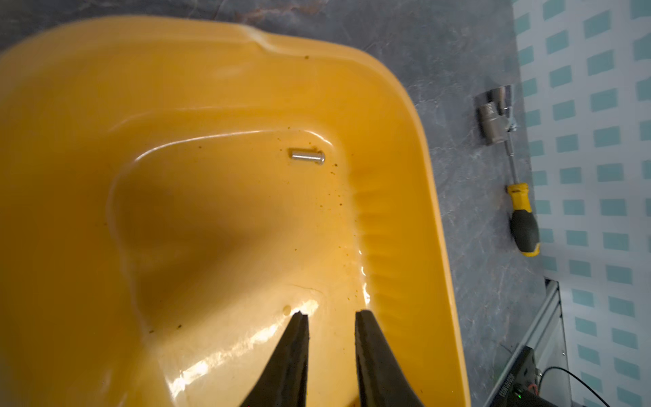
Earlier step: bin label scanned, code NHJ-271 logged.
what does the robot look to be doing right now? It looks like the gripper is working over a yellow bin, probably to pick up or drop off a small metal part.
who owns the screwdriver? Can't tell from the photo.
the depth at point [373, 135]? about 145 mm
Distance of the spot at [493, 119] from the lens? about 304 mm
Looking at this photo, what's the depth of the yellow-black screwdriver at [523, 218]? about 344 mm
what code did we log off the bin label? NHJ-271
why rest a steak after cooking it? Resting lets the juices settle so less runs out when you cut it.
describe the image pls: A dark two-fingered gripper hangs over a yellow plastic bin holding a small metal cylinder, with a yellow and black screwdriver and other metal pieces on the dark grey surface to the right.
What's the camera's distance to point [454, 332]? about 144 mm
